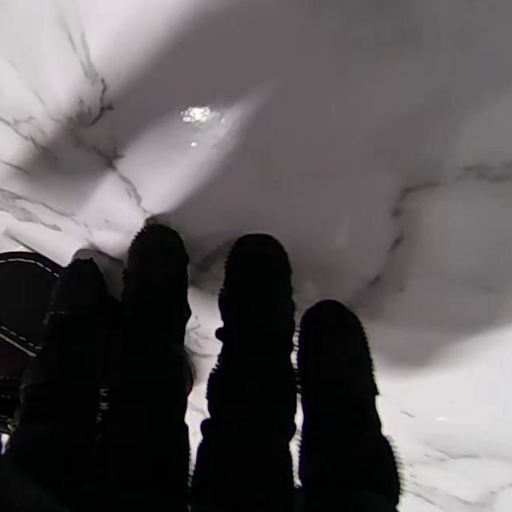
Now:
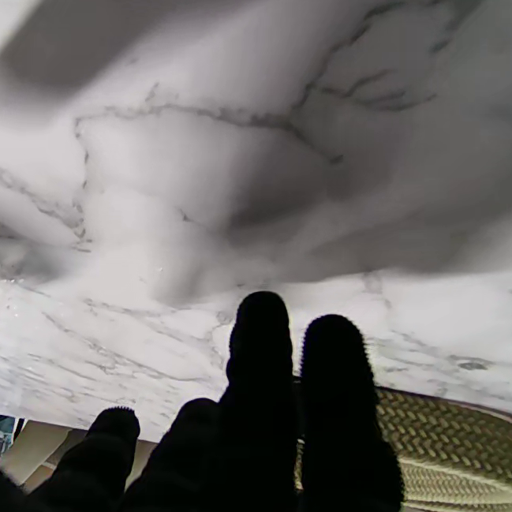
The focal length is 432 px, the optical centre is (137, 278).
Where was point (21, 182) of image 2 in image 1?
hidden
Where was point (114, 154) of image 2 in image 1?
[450, 233]
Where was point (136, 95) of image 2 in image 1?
out of view
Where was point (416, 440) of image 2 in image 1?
out of view
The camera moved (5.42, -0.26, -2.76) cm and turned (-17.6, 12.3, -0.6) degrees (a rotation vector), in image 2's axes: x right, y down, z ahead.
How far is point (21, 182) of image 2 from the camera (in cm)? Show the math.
Match in image 1: hidden, so can't triangulate
Depth by eye: about 15.2 cm
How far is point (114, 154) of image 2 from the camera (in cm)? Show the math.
Match in image 1: (450, 233)
Lens distortion: small
Corrected for the turn = (450, 233) rotated by (17.6, -12.3, 0.6) degrees = (344, 107)
Shift in x = 344 - 114 = 230 px
Pixels from centre = 344 - 137 = 207 px
Depth = (focal length * move right - pixels from centre * move ahead) / shift = (432 * 5.42 - 207 * (-2.76)) / 230 = (2341.44 - (-571.32)) / 230 = 2912.76 / 230 = 12.7 cm
